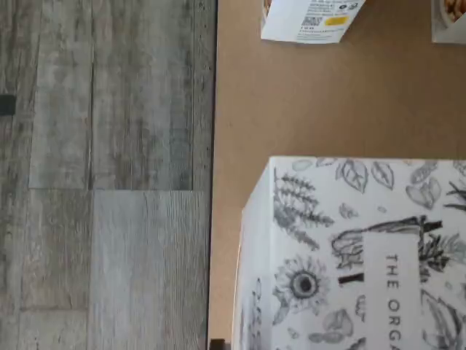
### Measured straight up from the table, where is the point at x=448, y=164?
18.4 centimeters

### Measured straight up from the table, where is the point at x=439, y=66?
0.0 centimeters

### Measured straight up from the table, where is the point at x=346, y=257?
18.6 centimeters

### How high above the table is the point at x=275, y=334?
18.4 centimeters

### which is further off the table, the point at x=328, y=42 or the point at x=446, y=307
The point at x=446, y=307

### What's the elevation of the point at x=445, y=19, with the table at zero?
1.9 centimeters

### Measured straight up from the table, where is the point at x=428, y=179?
18.5 centimeters

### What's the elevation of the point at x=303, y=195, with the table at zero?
18.3 centimeters

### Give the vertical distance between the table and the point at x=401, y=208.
18.5 centimeters

